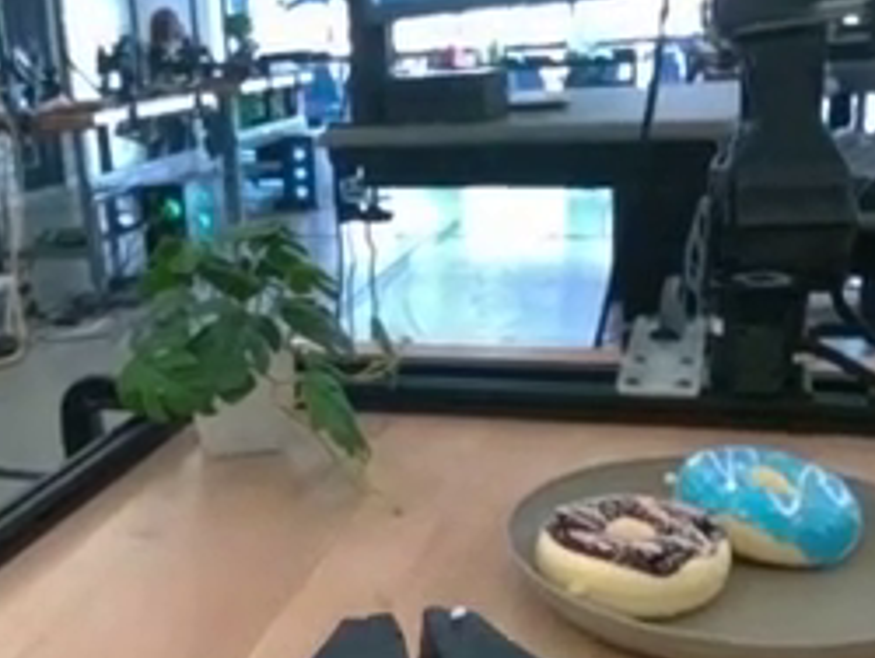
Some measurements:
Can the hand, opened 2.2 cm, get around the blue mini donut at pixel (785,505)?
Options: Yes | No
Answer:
No
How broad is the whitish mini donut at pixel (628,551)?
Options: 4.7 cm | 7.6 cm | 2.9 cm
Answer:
7.6 cm
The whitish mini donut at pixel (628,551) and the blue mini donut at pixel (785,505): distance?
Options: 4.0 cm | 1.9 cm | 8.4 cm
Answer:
8.4 cm
